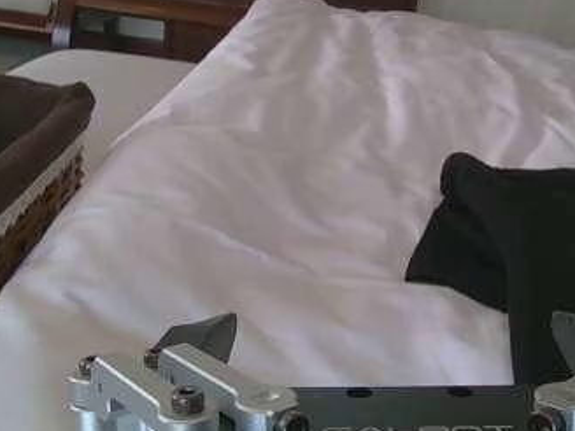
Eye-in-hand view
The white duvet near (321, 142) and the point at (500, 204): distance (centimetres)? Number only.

20.4

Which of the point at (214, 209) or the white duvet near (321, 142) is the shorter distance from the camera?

point at (214, 209)

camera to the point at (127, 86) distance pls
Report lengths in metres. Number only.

1.408

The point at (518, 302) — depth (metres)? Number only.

0.411

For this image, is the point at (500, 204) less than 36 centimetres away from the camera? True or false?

False.

